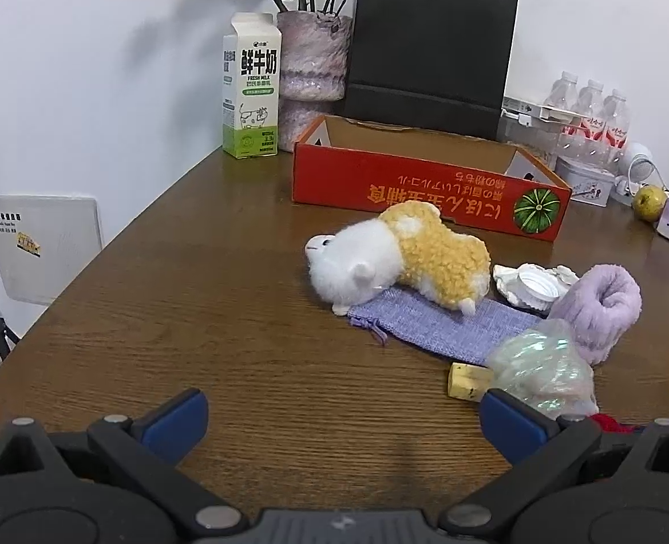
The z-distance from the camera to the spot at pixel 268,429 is 21 cm.
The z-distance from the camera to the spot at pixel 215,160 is 63 cm.
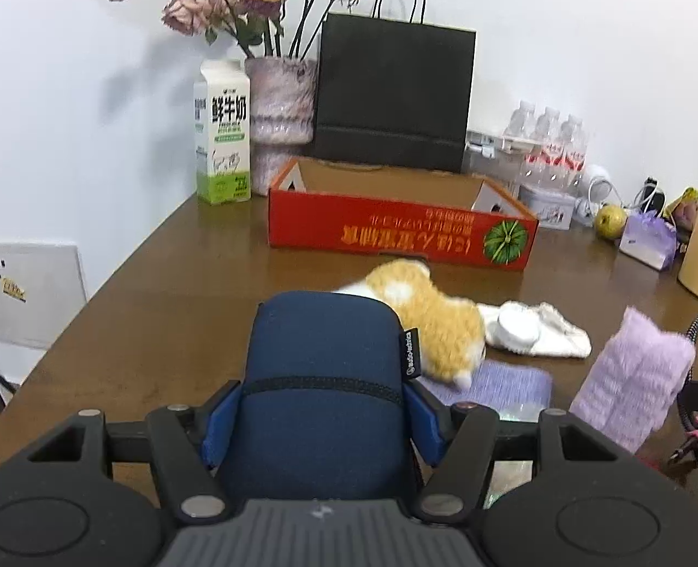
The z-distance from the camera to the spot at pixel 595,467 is 6 cm.
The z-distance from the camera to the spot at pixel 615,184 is 81 cm.
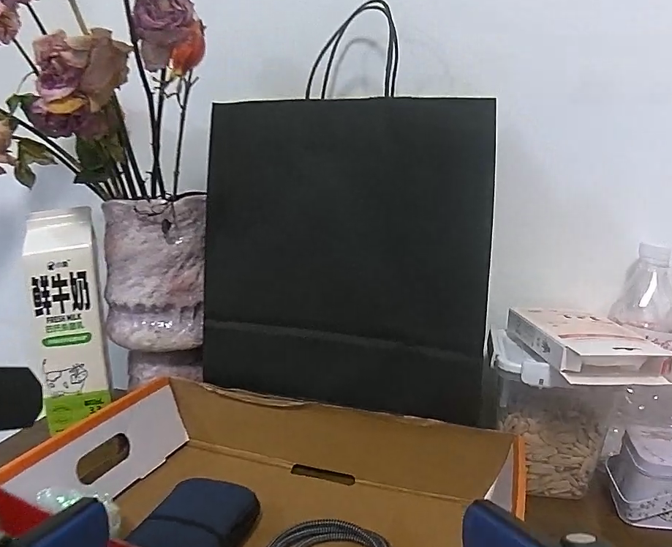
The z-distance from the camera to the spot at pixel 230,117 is 47 cm.
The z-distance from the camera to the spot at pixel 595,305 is 50 cm.
